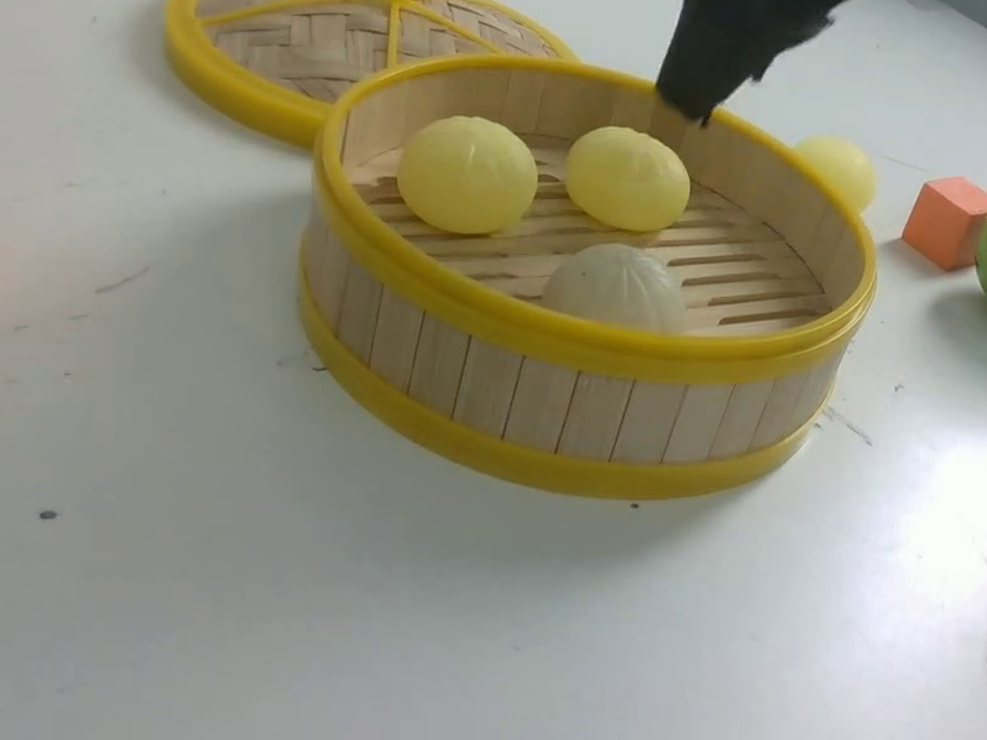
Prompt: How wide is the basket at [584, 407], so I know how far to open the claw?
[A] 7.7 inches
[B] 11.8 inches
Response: [A]

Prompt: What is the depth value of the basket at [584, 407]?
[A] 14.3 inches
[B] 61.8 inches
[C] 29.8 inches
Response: [A]

